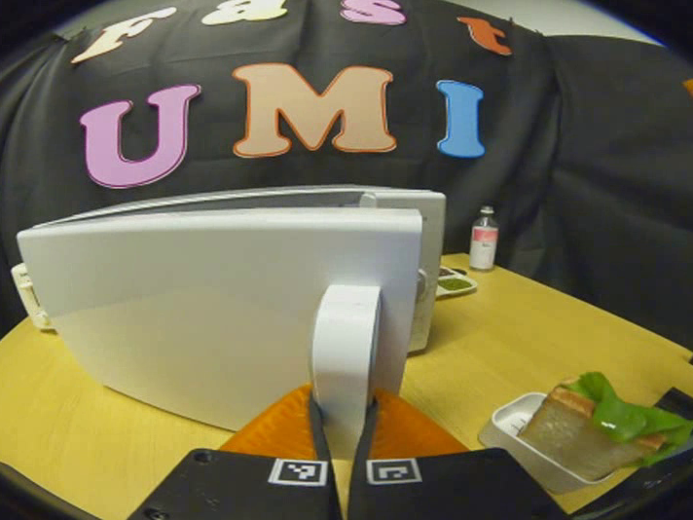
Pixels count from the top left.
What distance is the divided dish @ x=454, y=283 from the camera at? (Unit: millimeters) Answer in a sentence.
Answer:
The distance from the camera to the divided dish @ x=454, y=283 is 603 mm.
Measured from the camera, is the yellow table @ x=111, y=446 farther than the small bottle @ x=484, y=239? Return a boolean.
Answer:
False
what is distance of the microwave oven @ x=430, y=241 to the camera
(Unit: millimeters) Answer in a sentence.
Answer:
The distance between the lens and the microwave oven @ x=430, y=241 is 304 mm.
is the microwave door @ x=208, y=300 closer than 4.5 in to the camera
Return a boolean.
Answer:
False
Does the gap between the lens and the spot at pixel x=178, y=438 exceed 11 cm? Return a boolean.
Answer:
True
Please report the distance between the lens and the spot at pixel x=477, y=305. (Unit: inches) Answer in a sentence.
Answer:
Measured from the camera, the spot at pixel x=477, y=305 is 20.6 in away.
